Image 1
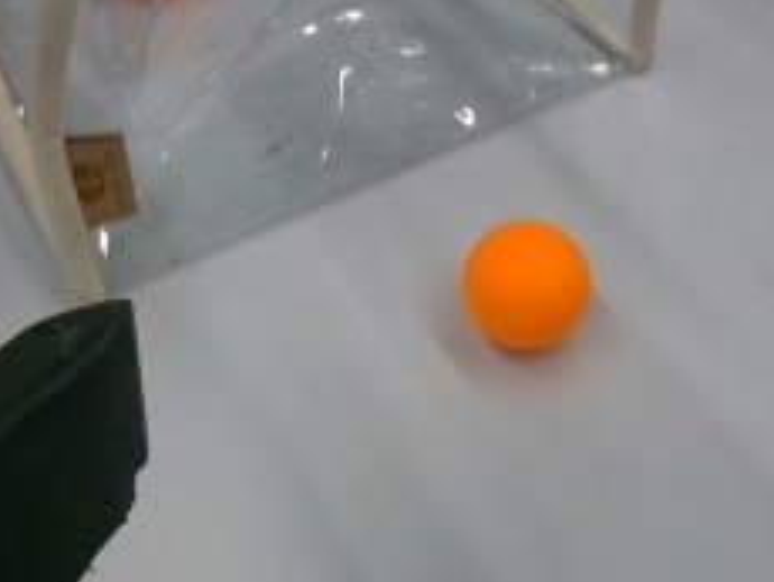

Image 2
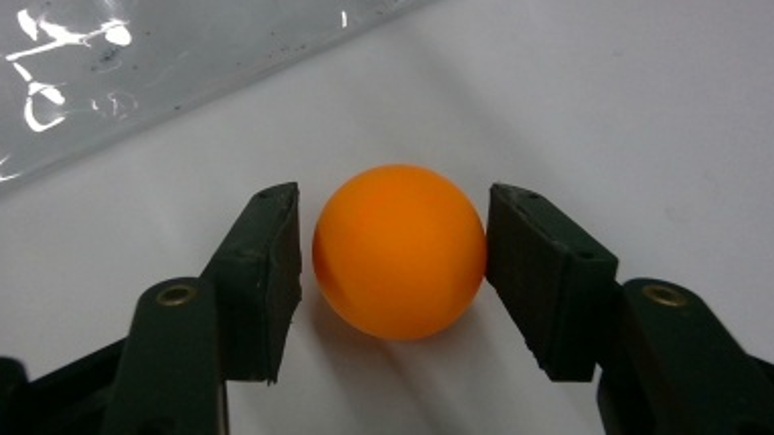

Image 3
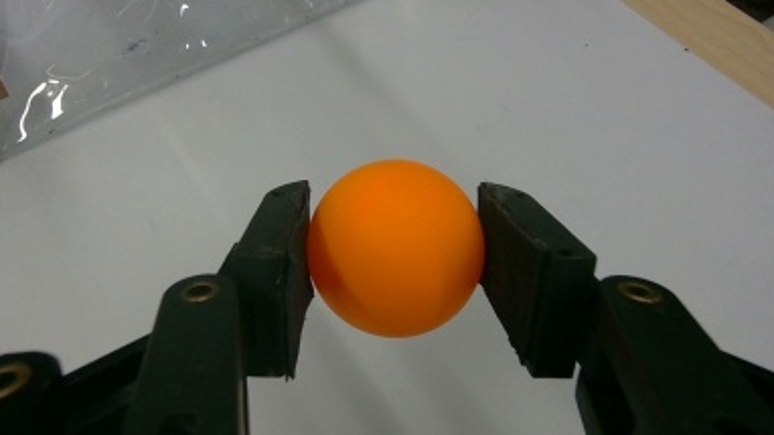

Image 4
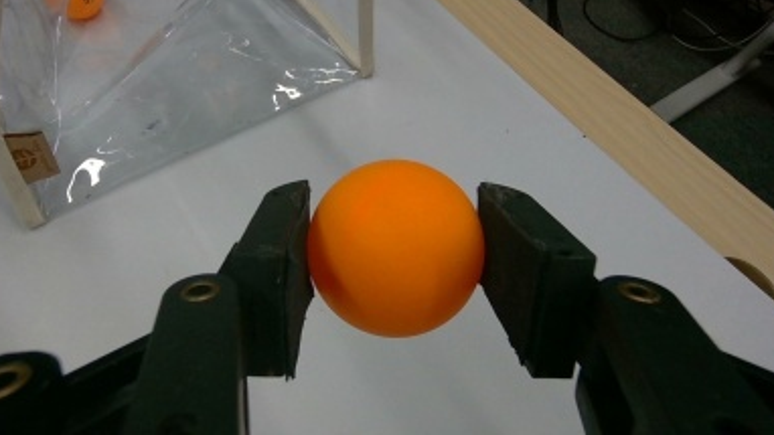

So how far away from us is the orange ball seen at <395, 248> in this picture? Estimated at 79 mm.
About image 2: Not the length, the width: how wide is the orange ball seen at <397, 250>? Around 34 mm across.
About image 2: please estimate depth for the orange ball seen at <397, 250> It's about 79 mm away.
